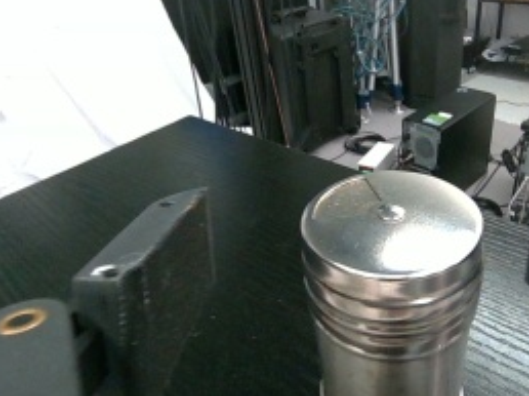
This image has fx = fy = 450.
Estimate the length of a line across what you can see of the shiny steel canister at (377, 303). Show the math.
Actual size ≈ 3.6 cm
Opposite edges: (310, 303), (476, 303)
Apparent size = 476 − 310 = 166 px
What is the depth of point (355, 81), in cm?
229.5
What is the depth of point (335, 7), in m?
2.37
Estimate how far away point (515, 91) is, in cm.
262.9
